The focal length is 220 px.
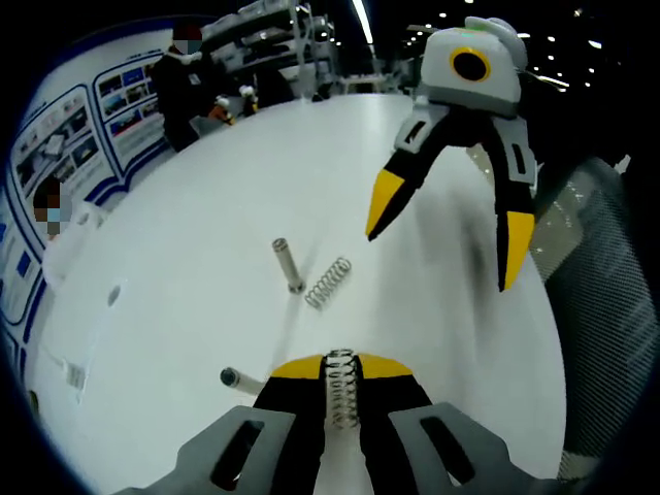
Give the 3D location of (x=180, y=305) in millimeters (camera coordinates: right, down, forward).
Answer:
(-174, 59, 197)

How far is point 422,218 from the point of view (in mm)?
250

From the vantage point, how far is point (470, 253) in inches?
8.07

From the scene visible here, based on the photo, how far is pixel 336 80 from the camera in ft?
8.71

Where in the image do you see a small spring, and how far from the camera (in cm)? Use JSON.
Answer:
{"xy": [340, 387], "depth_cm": 11.1}

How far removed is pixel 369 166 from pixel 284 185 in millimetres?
150

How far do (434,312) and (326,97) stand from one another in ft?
4.67

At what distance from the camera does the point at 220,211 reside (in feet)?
1.04

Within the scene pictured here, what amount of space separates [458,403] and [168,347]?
267mm

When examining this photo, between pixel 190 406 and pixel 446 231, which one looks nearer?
pixel 190 406

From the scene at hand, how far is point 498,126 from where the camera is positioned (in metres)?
0.11

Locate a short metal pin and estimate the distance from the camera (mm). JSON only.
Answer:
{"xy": [239, 381], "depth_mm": 96}

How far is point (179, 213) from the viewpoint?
340 mm

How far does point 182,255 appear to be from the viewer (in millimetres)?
256

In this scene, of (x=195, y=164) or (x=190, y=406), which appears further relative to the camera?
(x=195, y=164)

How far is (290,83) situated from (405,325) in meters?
2.31

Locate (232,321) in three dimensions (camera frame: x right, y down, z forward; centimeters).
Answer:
(-9.6, 6.4, 18.2)

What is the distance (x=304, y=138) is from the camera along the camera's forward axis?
52.0 cm
